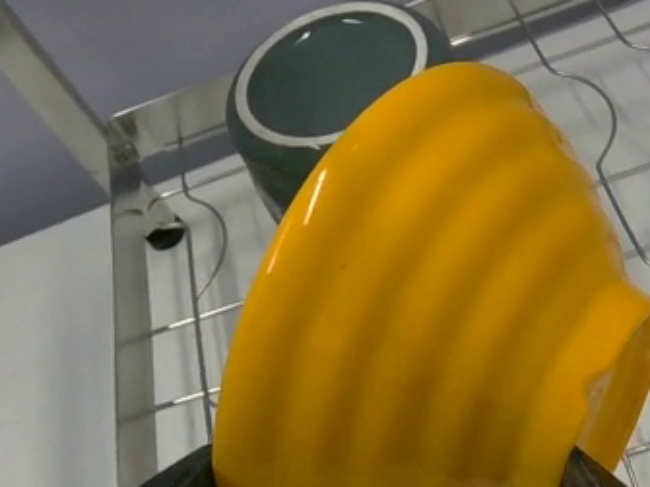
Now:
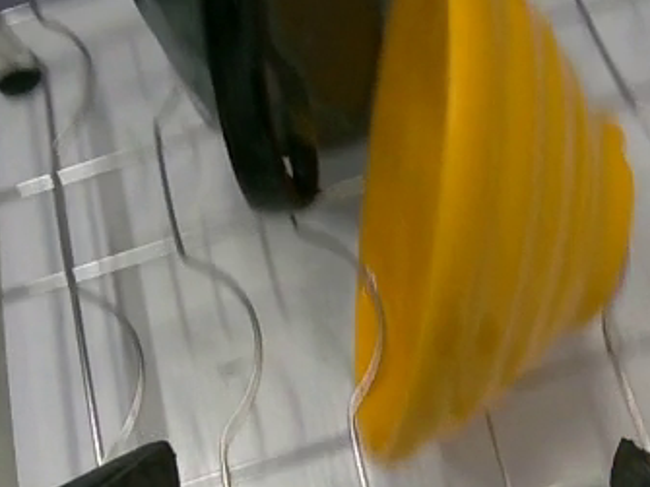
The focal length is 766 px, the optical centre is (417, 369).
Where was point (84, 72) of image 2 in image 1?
[216, 230]
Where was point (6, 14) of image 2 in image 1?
[161, 189]
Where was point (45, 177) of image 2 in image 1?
[183, 312]
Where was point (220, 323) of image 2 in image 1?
hidden
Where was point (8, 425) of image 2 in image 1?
out of view
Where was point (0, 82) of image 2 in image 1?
[152, 239]
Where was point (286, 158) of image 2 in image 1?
hidden
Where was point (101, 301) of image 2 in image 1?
hidden
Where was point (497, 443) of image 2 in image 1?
out of view
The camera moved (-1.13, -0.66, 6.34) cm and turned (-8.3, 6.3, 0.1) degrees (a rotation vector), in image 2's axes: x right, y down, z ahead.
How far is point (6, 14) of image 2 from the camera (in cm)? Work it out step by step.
Same point in image 1: (161, 189)
Lens distortion: small
Corrected for the turn = (161, 189) rotated by (8.3, -6.3, -0.1) degrees = (48, 56)
Disparity in x = 48 − 6 = 42 px
Pixels from centre = 48 − 417 = -369 px
Depth = (focal length × move right − pixels from centre × move ahead) ÷ disparity = (766 × (-1.13) − (-369) × 6.34) ÷ 42 = (-865.58 − (-2339.46)) ÷ 42 = 1473.88 ÷ 42 = 35.1 cm
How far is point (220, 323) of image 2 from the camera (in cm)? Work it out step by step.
Same point in image 1: hidden, so can't triangulate
Depth ≈ 29.0 cm
